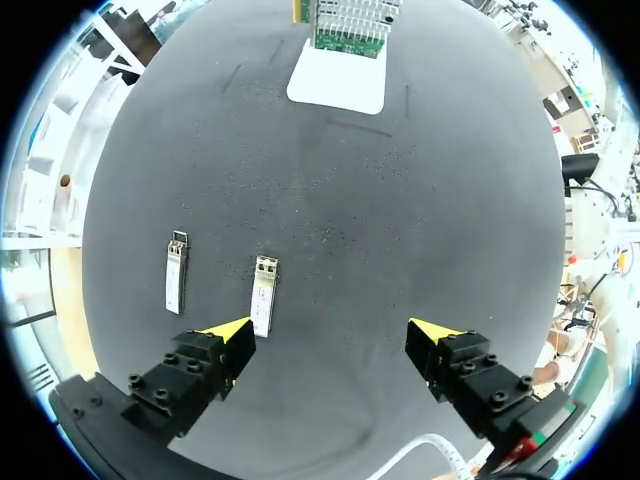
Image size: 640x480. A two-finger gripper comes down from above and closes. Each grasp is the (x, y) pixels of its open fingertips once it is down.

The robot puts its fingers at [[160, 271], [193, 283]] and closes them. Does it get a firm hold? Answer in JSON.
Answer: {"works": true}

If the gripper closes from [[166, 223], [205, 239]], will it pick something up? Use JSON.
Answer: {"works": false, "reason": "misses"}

